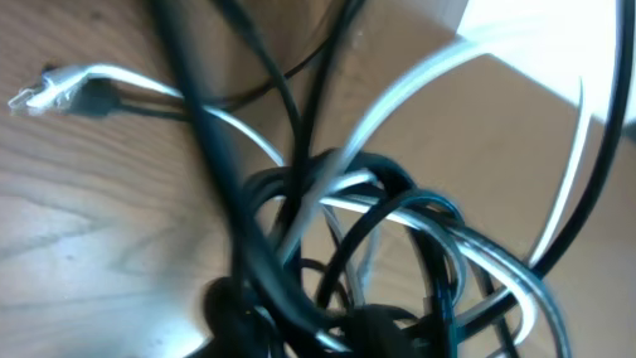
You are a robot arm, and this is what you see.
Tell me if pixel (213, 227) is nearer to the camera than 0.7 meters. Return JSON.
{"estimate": true}
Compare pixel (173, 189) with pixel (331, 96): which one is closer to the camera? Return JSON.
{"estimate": "pixel (173, 189)"}
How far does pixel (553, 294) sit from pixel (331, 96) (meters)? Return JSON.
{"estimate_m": 0.605}
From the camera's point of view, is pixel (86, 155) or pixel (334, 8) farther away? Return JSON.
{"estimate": "pixel (334, 8)"}
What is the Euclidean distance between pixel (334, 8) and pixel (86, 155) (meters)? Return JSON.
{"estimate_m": 0.206}
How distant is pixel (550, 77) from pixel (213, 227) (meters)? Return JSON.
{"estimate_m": 0.693}
